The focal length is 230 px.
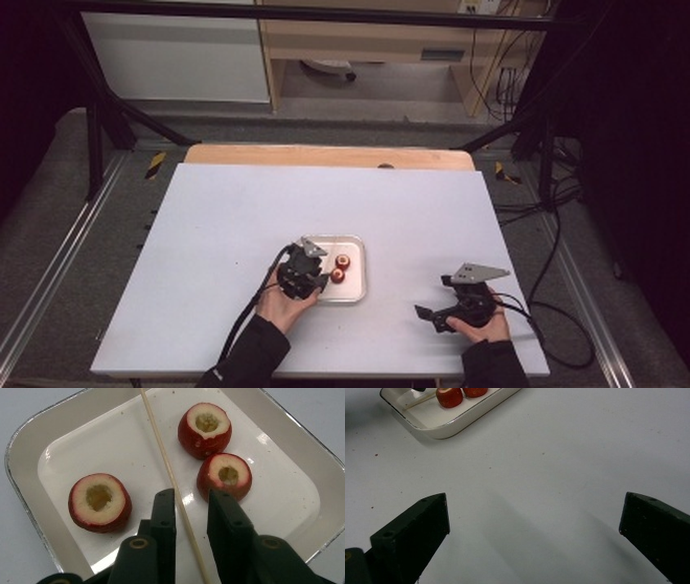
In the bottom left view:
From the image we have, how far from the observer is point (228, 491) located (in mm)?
116

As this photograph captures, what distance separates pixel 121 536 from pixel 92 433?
2.74 inches

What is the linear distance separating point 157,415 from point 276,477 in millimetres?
86

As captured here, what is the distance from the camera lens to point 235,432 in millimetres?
151

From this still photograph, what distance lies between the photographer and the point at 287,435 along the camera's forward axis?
142 mm

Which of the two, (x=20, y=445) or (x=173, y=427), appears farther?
(x=173, y=427)

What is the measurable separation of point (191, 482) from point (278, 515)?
53mm

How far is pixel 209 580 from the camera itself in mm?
115

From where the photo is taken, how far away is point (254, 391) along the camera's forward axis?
0.484 feet

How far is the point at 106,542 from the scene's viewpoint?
12.0cm

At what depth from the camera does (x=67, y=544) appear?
115 millimetres

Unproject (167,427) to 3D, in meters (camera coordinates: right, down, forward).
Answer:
(-0.003, -0.038, 0.150)

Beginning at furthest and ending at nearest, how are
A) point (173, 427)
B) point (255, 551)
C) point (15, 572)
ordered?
point (173, 427)
point (15, 572)
point (255, 551)

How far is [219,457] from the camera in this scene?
12.2cm

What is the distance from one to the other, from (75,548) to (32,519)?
2.5 centimetres

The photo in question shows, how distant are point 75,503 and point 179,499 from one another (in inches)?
2.17

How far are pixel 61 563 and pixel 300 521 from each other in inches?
5.07

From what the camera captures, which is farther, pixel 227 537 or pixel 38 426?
pixel 38 426

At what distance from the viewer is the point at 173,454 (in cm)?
14.2

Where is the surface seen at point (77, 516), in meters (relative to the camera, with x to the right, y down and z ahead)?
(-0.044, 0.014, 0.105)

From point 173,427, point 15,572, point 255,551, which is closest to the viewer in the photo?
point 255,551

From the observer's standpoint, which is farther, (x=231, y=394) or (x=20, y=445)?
(x=231, y=394)

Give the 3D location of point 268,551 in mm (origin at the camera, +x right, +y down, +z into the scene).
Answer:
(27, 18, 63)
